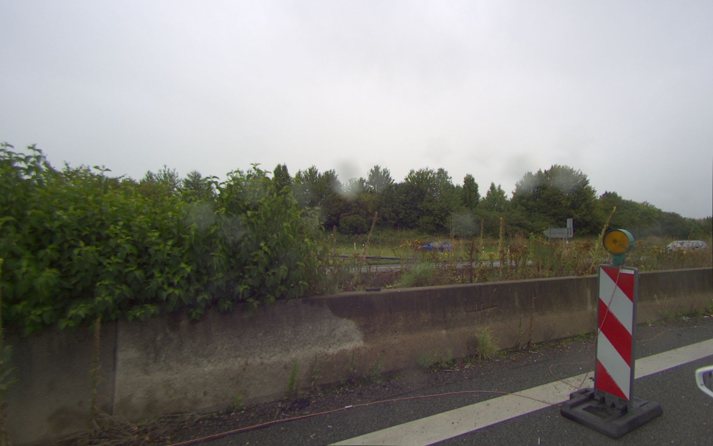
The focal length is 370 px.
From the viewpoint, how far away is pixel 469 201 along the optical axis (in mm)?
59381

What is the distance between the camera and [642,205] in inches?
2416

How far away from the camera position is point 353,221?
54.8m

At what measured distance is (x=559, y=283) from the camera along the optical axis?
5.30 m

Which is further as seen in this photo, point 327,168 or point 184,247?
point 327,168

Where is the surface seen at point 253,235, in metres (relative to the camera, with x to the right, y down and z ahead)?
(-0.90, 0.08, 3.14)

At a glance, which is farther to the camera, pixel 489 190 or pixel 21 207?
pixel 489 190

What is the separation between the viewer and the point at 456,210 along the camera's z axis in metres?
55.8

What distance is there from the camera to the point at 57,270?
8.60 feet

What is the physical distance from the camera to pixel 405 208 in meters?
57.0

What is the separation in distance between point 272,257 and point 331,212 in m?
55.0

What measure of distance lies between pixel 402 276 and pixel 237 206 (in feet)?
8.04

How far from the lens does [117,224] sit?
115 inches

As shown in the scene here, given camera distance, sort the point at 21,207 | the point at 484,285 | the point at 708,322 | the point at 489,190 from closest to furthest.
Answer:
the point at 21,207, the point at 484,285, the point at 708,322, the point at 489,190

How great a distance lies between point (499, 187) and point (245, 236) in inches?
2603

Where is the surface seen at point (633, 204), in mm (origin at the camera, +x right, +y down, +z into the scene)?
(46916, -3522, 62569)

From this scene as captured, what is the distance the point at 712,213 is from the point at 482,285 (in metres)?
93.7

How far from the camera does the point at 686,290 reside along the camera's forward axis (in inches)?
277

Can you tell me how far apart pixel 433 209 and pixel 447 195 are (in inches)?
145

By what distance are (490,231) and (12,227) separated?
5715cm

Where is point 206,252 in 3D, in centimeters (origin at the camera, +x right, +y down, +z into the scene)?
(-131, 22, 314)

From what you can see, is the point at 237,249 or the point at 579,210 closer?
the point at 237,249

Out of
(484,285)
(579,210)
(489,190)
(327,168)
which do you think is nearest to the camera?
(484,285)
